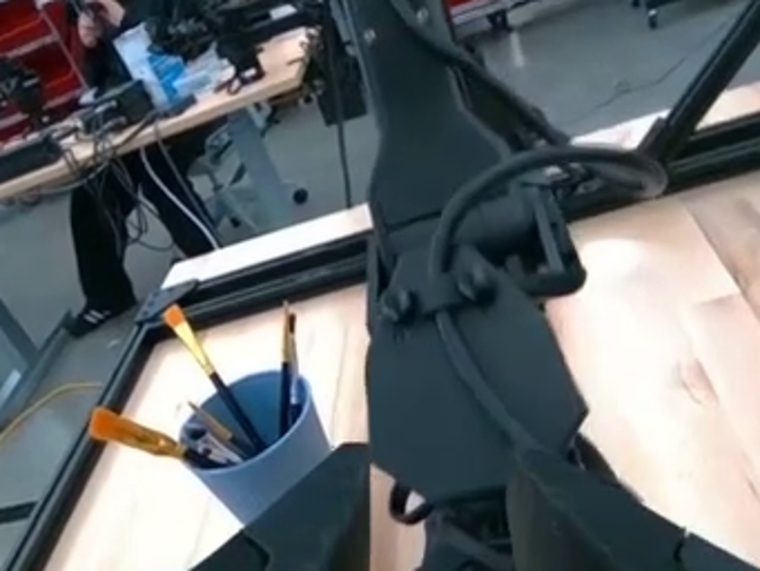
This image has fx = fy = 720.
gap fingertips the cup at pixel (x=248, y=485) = 11.3 inches
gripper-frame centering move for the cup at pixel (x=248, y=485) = 3.1 inches left, 5.5 inches down
